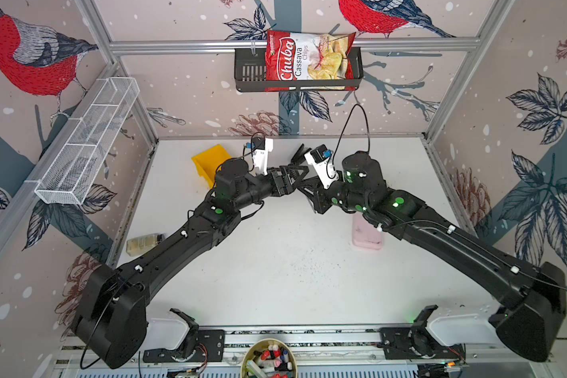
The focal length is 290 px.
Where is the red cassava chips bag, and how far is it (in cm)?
(295, 60), 89.7 cm
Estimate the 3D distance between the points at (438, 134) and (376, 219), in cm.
87.4
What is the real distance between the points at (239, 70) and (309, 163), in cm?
46.7
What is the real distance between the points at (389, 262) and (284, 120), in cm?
66.6
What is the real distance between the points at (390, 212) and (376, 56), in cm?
68.0
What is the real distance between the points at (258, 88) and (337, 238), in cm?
55.0
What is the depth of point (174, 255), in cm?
49.2
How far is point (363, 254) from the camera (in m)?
0.912
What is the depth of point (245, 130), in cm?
126.0
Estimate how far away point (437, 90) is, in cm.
111.1
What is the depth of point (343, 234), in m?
0.951
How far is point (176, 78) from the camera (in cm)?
106.4
